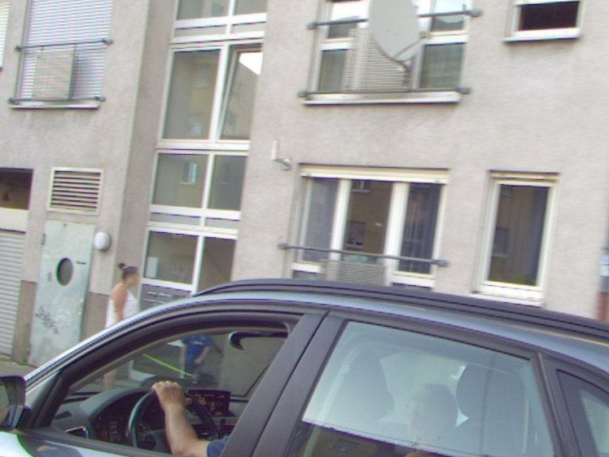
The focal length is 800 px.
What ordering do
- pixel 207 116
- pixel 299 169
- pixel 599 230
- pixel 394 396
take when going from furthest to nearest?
1. pixel 207 116
2. pixel 299 169
3. pixel 599 230
4. pixel 394 396

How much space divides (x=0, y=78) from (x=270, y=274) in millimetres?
6941

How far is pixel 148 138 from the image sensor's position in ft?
41.9

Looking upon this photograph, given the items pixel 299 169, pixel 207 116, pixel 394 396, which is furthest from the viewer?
pixel 207 116

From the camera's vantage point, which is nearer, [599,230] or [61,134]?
[599,230]

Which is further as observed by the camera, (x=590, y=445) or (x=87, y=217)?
(x=87, y=217)

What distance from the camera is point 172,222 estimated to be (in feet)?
40.8

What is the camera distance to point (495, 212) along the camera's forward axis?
871 cm

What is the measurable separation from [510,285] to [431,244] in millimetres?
1217

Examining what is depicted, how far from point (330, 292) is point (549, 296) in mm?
2837

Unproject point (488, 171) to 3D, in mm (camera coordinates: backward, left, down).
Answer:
(-8724, -2025, -596)

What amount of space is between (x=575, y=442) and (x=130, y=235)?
35.5 feet

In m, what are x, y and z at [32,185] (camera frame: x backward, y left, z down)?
(-16.99, 5.29, -0.75)

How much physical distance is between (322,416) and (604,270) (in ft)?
17.2

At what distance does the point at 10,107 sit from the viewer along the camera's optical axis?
1442 cm

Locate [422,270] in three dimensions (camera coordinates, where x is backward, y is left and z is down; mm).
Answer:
(-9567, -1425, 477)

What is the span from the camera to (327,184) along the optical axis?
34.0 feet

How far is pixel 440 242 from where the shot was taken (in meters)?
9.01

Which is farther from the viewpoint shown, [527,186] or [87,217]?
[87,217]

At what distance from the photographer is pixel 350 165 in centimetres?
992

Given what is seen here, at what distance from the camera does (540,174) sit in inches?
328

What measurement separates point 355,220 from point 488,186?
3215 mm

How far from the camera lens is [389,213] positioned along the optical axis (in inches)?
393
